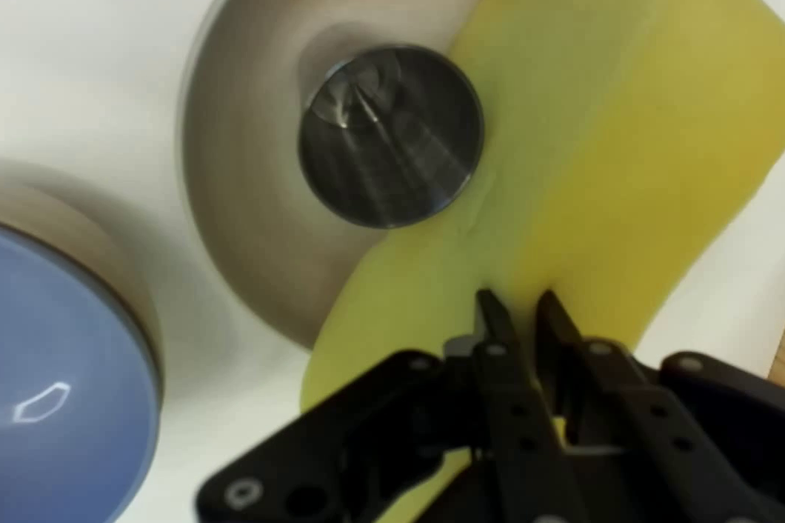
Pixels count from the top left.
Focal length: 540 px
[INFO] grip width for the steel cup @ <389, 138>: 2 inches.
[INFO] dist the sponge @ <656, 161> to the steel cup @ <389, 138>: 3 inches.
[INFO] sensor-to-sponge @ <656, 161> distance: 6 inches.
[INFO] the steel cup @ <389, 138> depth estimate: 7 inches.
